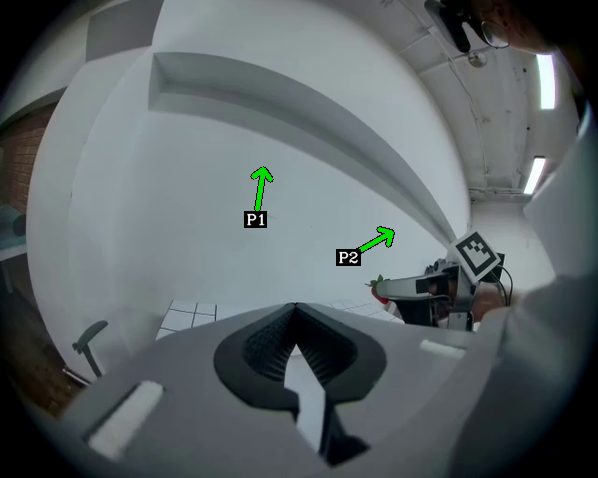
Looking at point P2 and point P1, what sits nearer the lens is point P1.
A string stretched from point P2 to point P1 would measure 32 in.
